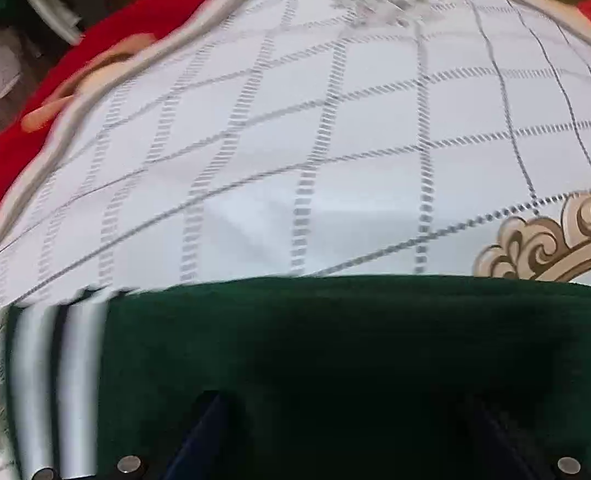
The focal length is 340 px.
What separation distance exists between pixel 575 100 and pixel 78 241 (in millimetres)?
369

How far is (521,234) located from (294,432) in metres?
0.138

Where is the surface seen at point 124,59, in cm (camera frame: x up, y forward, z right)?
(20.1, 28.7, -18.7)

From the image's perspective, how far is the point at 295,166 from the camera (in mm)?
176

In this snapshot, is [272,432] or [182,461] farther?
[272,432]

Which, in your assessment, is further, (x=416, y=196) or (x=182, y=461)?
(x=416, y=196)

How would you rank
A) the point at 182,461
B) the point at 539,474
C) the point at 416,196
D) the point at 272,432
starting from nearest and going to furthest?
the point at 539,474, the point at 182,461, the point at 272,432, the point at 416,196

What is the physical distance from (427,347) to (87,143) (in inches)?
11.42

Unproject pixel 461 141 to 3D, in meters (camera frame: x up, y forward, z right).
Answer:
(0.060, 0.166, 0.090)

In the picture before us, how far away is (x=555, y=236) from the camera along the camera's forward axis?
0.432 ft

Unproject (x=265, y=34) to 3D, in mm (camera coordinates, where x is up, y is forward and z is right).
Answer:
(178, 248, -32)

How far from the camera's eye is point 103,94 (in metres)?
0.265

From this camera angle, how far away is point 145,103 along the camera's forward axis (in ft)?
0.785

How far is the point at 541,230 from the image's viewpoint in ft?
0.442

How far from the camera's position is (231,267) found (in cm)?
16.1

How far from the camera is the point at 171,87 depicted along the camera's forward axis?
23.9 cm

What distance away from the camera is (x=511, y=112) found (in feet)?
0.562

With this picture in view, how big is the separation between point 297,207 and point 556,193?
14.1 centimetres

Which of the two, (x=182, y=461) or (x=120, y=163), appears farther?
(x=120, y=163)

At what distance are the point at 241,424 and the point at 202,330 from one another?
1.57 inches

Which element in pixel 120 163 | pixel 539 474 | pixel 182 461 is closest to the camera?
pixel 539 474

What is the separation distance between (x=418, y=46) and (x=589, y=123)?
0.138 meters

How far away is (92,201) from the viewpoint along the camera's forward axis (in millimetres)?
206
